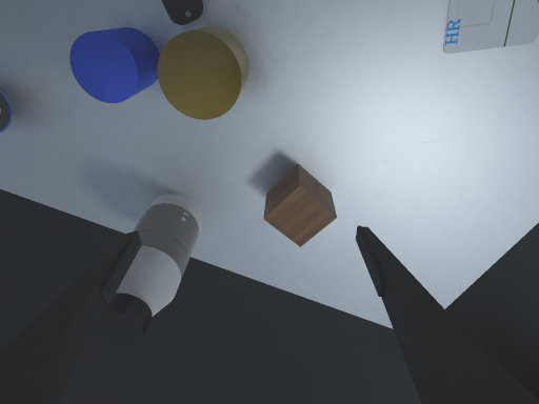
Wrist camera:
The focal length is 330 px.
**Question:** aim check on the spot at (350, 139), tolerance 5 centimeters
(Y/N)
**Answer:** N

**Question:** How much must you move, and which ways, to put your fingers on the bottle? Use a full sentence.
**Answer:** From the current fingertip position, the bottle is reached by moving 6.2 centimeters left, 5.2 centimeters down and 3.9 centimeters forward.

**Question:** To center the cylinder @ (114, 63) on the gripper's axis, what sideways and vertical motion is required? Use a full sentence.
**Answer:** To aim the arm at the cylinder @ (114, 63), jog it 7.6 centimeters left and 5.9 centimeters up.

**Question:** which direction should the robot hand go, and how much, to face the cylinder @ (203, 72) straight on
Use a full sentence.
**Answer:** You point straight at the cylinder @ (203, 72) after moving 2.6 centimeters left and 5.5 centimeters up.

